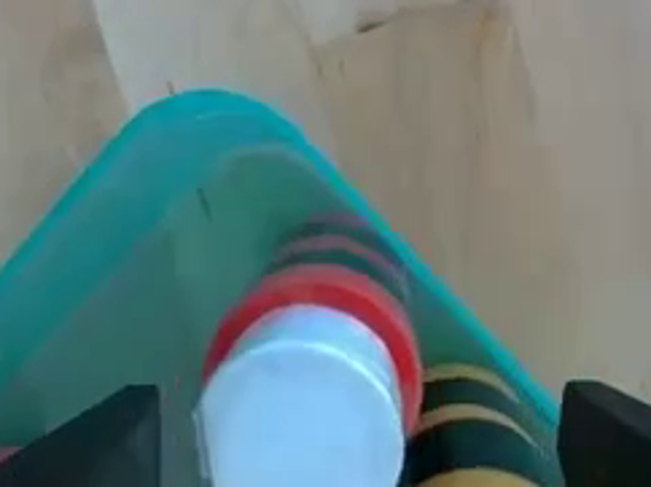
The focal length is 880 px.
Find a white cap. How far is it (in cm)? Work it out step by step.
Position in the image: (299, 423)
Edges: (203, 437), (400, 412)
Span in the image = sqrt((400 - 203)**2 + (437 - 412)**2) = 199 px
Physical span ~ 2.5 cm
Depth = focal length * physical span / span in the image = 880 * 2.5 / 199 = 11.1 cm
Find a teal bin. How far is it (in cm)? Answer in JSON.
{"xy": [92, 321], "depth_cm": 21.7}
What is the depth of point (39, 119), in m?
0.208
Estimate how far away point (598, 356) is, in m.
0.205
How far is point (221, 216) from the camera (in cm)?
20.9
